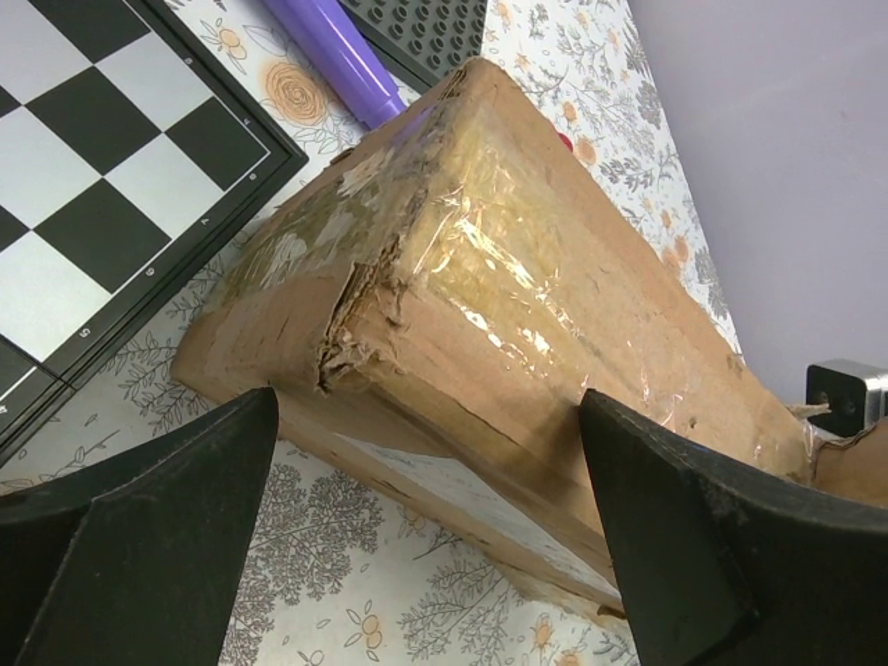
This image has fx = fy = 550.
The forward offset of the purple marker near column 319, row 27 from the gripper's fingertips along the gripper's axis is 0.24 metres.
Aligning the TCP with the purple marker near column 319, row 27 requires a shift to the left.
